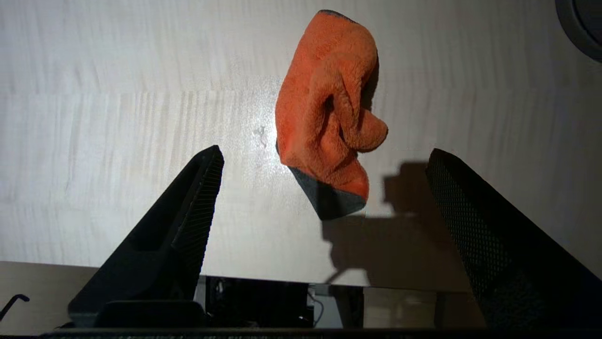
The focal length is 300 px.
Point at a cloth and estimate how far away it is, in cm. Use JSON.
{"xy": [329, 113], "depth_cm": 25.1}
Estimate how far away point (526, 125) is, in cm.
28.7
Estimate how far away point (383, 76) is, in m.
0.304
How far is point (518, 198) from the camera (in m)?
0.292
